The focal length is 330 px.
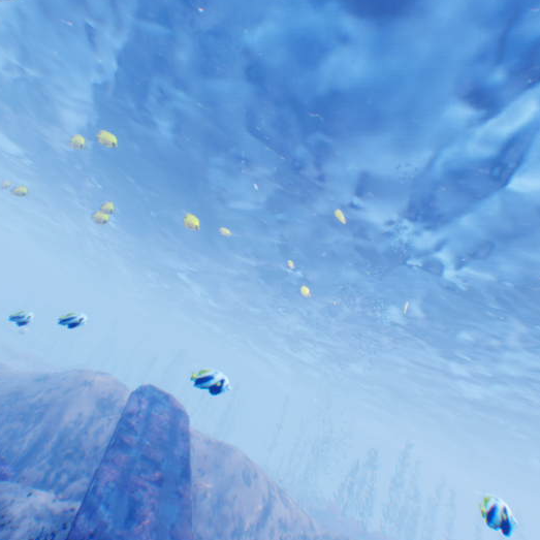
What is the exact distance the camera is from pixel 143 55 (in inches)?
425

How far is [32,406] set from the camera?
32.4 ft

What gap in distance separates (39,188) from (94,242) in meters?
8.79

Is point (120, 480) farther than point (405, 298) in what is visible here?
No

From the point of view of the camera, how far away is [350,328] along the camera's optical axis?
80.7 ft

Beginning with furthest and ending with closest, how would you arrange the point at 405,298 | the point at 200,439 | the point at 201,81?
the point at 405,298, the point at 200,439, the point at 201,81

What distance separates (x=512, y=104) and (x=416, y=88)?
85.0 inches

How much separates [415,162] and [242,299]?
73.2 feet

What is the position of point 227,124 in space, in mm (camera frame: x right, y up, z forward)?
(-1582, 5437, 11941)

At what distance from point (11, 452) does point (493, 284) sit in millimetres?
16800

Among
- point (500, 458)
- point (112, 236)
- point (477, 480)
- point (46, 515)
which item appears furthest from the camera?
point (477, 480)

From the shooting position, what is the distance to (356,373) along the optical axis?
34.7 metres

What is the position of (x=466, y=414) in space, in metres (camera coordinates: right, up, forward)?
(17.33, -12.67, 30.31)

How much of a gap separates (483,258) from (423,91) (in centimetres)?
715

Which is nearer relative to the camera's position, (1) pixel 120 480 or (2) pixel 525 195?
(1) pixel 120 480

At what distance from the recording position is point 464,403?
27.9 m

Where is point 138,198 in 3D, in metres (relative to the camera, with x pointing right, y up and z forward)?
(-8.52, 4.67, 21.07)

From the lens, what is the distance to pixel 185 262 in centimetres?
2824

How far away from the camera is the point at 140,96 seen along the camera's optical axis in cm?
1263

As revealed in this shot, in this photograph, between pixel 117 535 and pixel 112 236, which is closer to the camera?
pixel 117 535

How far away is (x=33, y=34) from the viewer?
39.9 feet

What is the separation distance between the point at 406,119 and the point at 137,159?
529 inches

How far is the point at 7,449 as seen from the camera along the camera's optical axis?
347 inches
